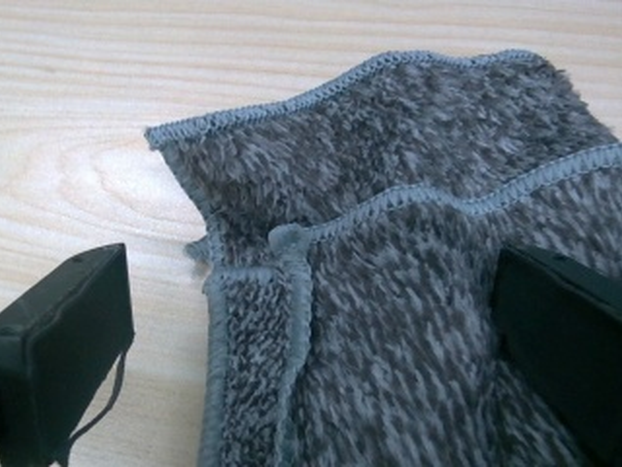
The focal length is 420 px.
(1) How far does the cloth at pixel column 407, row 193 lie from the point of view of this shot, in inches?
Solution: 3.6 in
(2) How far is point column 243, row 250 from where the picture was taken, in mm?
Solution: 93 mm
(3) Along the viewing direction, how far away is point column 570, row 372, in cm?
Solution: 7.4 cm
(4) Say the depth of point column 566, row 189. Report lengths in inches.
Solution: 3.9 in
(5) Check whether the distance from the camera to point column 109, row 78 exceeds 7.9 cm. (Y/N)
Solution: Y
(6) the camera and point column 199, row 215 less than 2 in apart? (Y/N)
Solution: N
